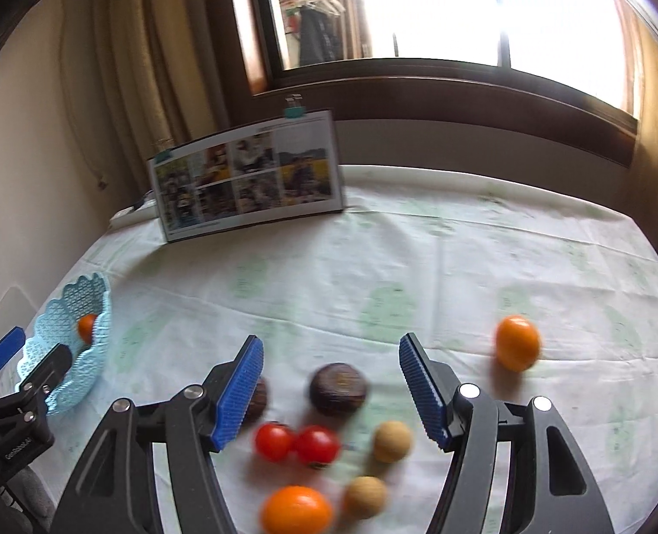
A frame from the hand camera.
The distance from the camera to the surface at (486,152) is 21 in.
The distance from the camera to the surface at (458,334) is 8 in.
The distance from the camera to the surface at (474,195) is 14 in.
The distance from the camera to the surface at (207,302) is 10 in.
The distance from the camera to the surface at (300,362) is 8 in.
